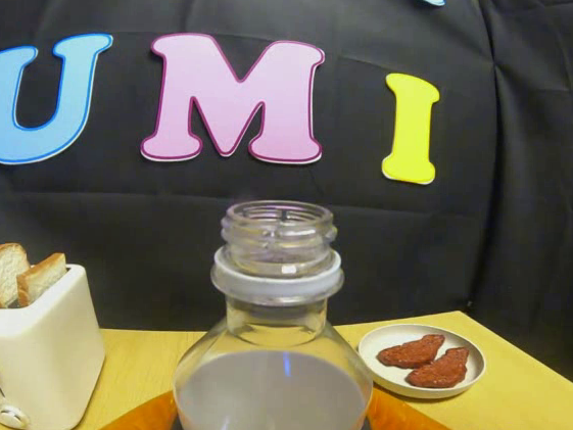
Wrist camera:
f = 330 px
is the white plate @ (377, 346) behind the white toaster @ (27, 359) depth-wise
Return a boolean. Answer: true
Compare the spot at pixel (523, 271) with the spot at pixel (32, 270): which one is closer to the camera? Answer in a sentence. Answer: The spot at pixel (32, 270) is closer.
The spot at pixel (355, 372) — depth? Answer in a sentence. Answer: I'd estimate 8.9cm.
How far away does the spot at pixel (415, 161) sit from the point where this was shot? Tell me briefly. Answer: Approximately 76.6cm.
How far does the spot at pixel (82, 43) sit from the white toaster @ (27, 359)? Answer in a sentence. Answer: My estimate is 66.0cm.
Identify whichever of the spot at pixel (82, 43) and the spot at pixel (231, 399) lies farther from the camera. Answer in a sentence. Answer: The spot at pixel (82, 43) is more distant.
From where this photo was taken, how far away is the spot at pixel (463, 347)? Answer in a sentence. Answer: The depth is 43.9cm.
